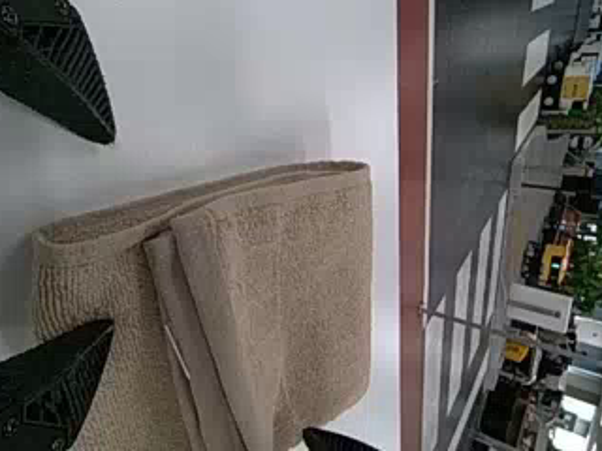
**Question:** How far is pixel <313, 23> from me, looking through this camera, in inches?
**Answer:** 11.4 inches

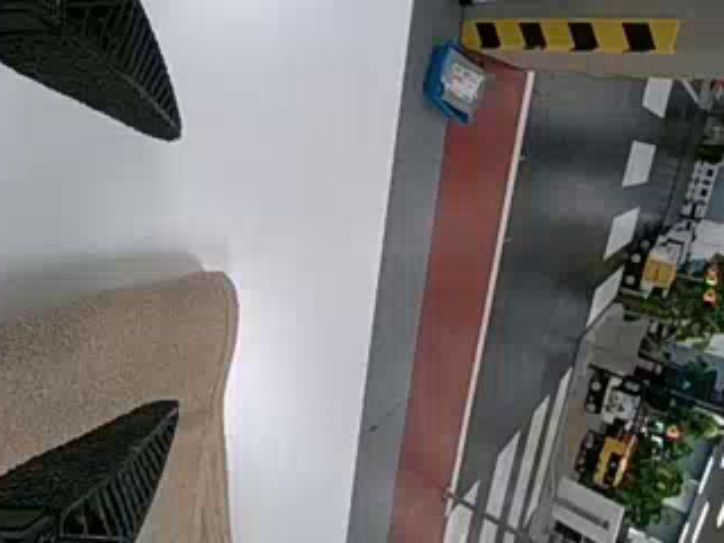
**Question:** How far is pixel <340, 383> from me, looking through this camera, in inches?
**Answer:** 20.1 inches

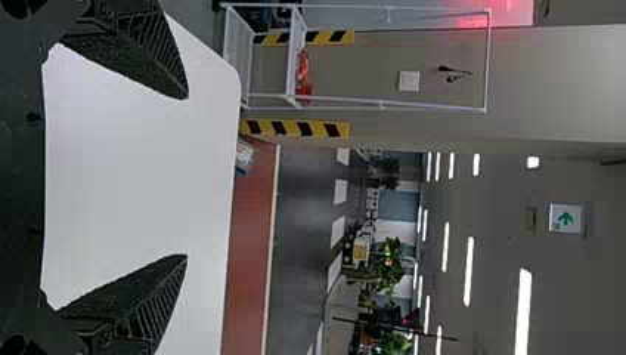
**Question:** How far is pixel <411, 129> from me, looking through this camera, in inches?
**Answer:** 79.7 inches

